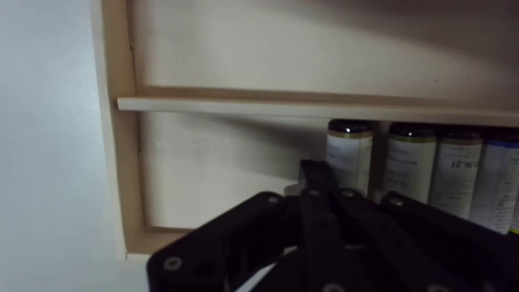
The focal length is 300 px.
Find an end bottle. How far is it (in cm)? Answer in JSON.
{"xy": [350, 151], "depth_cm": 15.5}
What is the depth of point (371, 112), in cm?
15.6
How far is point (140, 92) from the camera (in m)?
0.173
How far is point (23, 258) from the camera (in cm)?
20.6
